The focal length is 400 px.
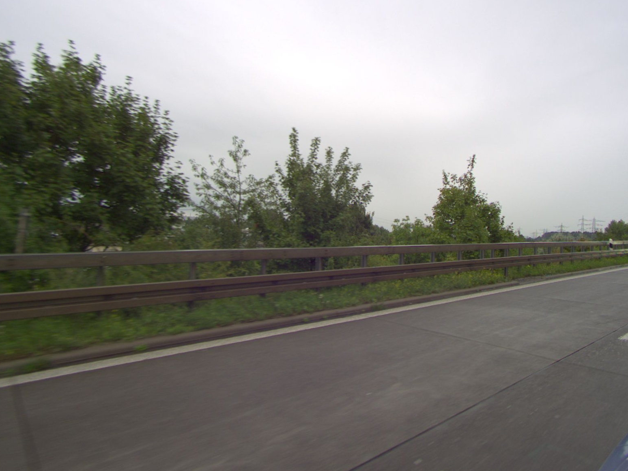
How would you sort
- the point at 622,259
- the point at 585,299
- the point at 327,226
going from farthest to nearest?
the point at 622,259 > the point at 327,226 > the point at 585,299

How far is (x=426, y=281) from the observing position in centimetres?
985

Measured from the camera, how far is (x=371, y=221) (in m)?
60.7

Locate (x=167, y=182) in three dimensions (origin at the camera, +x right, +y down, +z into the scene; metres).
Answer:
(-4.37, -1.53, 12.07)

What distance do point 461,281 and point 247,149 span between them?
11.3 meters

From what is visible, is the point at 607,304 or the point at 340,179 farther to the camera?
the point at 340,179

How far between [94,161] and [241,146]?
26.2 ft

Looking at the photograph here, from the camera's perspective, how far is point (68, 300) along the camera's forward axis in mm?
5112

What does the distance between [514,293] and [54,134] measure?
12346 mm

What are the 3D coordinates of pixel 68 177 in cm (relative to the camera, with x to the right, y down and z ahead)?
(-590, -136, 975)

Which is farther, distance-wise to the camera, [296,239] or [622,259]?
[622,259]

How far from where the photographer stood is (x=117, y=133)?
11239mm

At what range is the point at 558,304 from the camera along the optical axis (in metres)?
8.27

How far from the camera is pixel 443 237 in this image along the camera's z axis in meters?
22.2

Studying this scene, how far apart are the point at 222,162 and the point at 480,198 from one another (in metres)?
14.4

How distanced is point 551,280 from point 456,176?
1198 cm

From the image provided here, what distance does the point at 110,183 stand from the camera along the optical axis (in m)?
10.8

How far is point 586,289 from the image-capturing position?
10.4 meters

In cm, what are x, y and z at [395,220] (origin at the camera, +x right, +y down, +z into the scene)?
(465, -85, 2273)

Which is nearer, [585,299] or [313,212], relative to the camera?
[585,299]

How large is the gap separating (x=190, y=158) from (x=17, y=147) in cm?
789

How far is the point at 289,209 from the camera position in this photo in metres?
15.7

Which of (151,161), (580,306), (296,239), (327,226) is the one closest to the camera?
(580,306)
